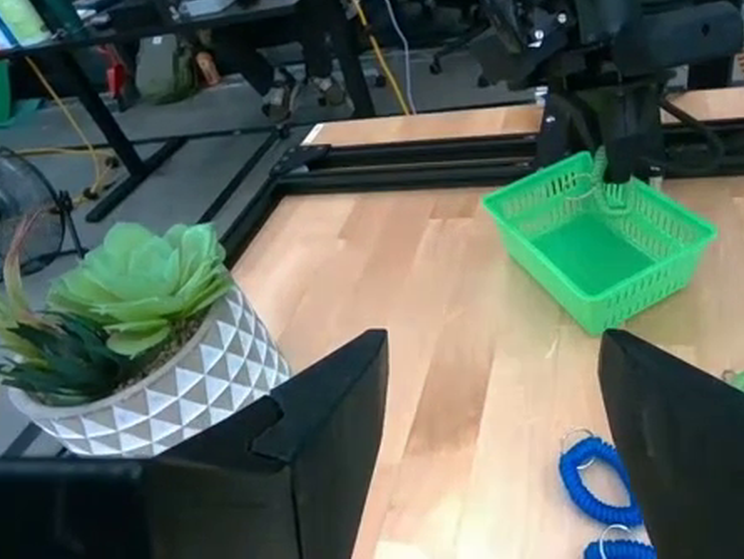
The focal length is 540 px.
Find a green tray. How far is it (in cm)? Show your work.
Pixel: (607, 248)
Edge pixels: (541, 171), (668, 295)
Size in pixels = √((668 - 541)² + (295 - 171)²) = 177 px
Physical size ≈ 14.9 cm
Distance = focal length × physical size / size in pixels = 540 × 14.9 / 177 = 45.5 cm
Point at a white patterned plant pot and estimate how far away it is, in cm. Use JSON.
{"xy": [229, 367], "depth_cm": 31.4}
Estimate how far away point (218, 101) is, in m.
3.435
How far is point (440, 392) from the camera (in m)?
0.390
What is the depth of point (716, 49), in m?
0.301
